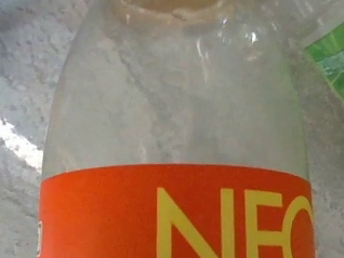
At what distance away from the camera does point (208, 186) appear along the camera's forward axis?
0.07 meters

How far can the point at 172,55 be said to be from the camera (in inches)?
3.19

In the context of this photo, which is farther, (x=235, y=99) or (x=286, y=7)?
(x=286, y=7)

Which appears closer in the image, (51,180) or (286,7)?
(51,180)

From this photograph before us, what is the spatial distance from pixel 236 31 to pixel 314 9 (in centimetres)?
5.3

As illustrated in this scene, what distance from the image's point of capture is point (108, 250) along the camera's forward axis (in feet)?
0.22

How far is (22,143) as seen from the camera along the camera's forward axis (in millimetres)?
145

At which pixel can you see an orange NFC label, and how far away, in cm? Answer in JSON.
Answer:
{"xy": [175, 247], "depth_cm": 6.5}

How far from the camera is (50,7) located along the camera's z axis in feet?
0.46

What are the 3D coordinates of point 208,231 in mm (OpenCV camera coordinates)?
(6, 17, 67)

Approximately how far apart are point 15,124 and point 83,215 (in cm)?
8.5

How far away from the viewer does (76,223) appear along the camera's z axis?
0.232 ft

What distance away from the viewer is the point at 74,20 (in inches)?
5.47

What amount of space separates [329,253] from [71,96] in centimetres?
9.9

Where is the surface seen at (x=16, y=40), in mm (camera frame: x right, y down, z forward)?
(-51, -29, 142)

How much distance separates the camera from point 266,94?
0.276 ft

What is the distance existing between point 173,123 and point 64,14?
0.08 m

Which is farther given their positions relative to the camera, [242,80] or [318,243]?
[318,243]
